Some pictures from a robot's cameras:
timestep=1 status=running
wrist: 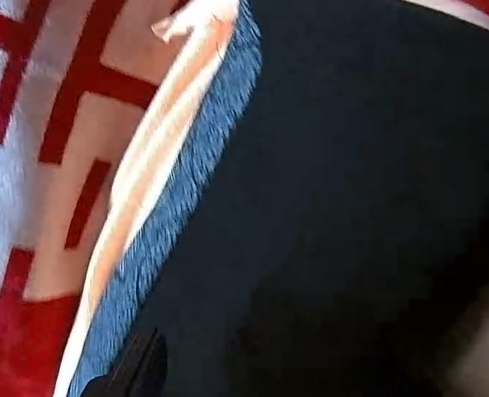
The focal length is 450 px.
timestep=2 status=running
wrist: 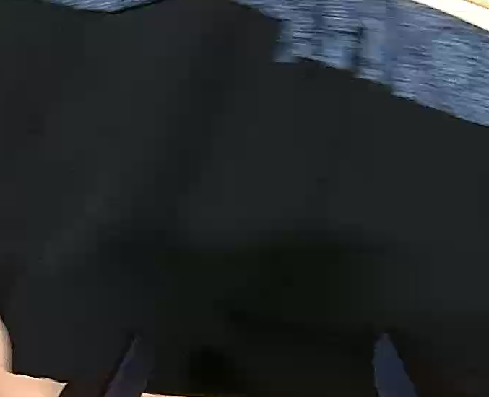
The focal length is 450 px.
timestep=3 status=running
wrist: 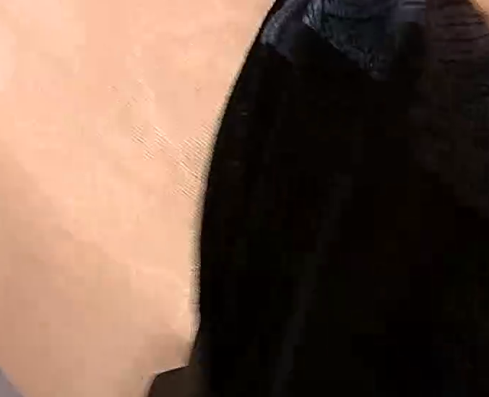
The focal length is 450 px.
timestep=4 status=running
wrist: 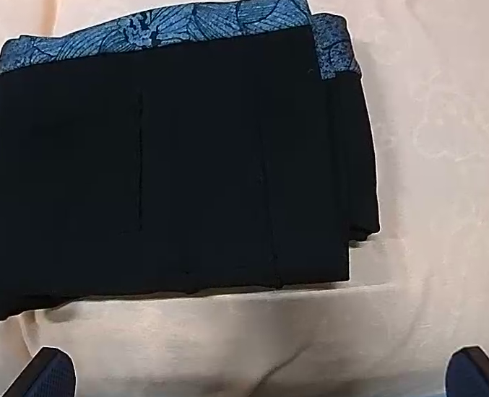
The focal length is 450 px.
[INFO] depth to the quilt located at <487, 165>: 31.5 centimetres
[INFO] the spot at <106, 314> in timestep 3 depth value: 20.8 centimetres
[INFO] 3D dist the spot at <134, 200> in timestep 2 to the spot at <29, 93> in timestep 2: 9.1 centimetres
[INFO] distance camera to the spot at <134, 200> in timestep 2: 18.9 centimetres
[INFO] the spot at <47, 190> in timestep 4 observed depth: 27.9 centimetres
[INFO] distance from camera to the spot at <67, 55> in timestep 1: 22.6 centimetres
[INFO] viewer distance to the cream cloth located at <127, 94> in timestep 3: 17.6 centimetres
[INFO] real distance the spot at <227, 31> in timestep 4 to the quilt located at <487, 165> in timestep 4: 22.2 centimetres
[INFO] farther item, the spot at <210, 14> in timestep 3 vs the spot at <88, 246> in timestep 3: The spot at <88, 246> in timestep 3
